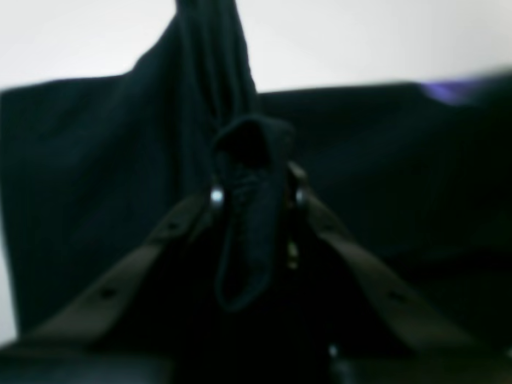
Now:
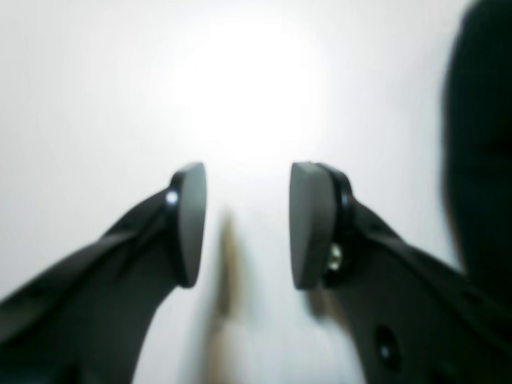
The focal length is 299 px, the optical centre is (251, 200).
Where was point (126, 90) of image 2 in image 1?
out of view
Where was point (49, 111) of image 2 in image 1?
out of view
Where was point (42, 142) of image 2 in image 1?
out of view
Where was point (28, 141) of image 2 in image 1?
out of view
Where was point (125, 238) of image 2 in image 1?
on the gripper
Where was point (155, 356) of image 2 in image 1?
out of view
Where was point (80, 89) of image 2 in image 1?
out of view
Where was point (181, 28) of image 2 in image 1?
out of view
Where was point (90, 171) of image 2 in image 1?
out of view
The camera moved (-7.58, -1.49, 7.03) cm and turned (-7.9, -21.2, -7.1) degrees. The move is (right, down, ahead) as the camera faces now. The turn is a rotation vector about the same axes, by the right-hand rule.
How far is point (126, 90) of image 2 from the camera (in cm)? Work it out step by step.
Match in image 1: out of view, so can't triangulate
Estimated depth ≈ 18.0 cm
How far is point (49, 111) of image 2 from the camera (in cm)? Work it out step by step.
Match in image 1: out of view, so can't triangulate
Estimated depth ≈ 18.4 cm
